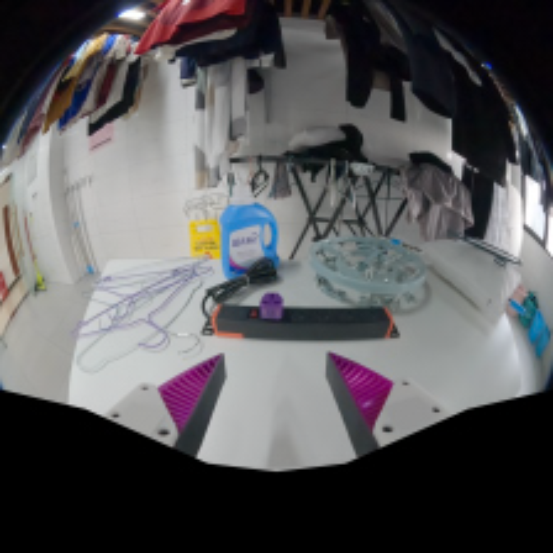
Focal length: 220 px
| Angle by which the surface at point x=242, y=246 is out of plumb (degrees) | 2 deg |
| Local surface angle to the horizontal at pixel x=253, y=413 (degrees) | 0 deg |
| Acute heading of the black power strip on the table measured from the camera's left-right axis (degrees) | 3 deg |
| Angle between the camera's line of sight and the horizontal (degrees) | 30 deg |
